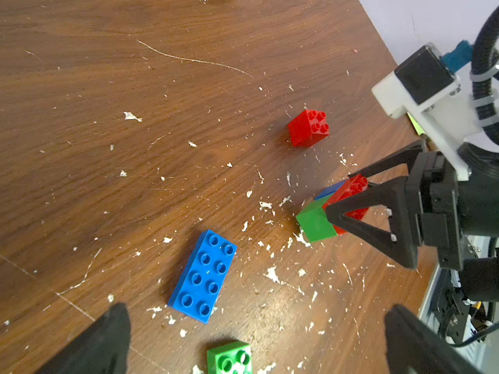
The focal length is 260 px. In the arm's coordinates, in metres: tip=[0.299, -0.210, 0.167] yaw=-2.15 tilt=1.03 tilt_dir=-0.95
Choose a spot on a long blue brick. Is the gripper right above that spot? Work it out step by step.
Long blue brick: pixel (196, 292)
Going straight down, the gripper lands at: (159, 300)
Offset right in the picture ≈ 0.024 m
Offset up in the picture ≈ 0.005 m
Picture right, in the arm's axes = (cos(yaw), sin(yaw)) = (cos(-2.15), sin(-2.15)) = (-0.547, -0.837)
Picture up, in the arm's axes = (-sin(yaw), cos(yaw)) = (0.837, -0.547)
Move = offset right * picture right + offset up * picture up = 0.024 * (-0.547, -0.837) + 0.005 * (0.837, -0.547) = (-0.009, -0.023) m
Goal = tip + move = (0.299, -0.210) + (-0.009, -0.023) = (0.290, -0.233) m
Length of the move = sqrt((-0.009)^2 + (-0.023)^2) = 0.025 m
Lined up (within 0.02 m)? 0.025 >= 0.02, so no
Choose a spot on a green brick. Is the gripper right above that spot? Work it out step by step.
Green brick: pixel (229, 358)
Going straight down, the gripper lands at: (159, 300)
Offset right in the picture ≈ 0.055 m
Offset up in the picture ≈ -0.038 m
Picture right, in the arm's axes = (cos(yaw), sin(yaw)) = (cos(-2.15), sin(-2.15)) = (-0.547, -0.837)
Picture up, in the arm's axes = (-sin(yaw), cos(yaw)) = (0.837, -0.547)
Move = offset right * picture right + offset up * picture up = 0.055 * (-0.547, -0.837) + (-0.038) * (0.837, -0.547) = (-0.062, -0.025) m
Goal = tip + move = (0.299, -0.210) + (-0.062, -0.025) = (0.237, -0.235) m
Length of the move = sqrt((-0.062)^2 + (-0.025)^2) = 0.067 m
Lined up (within 0.02 m)? 0.067 >= 0.02, so no
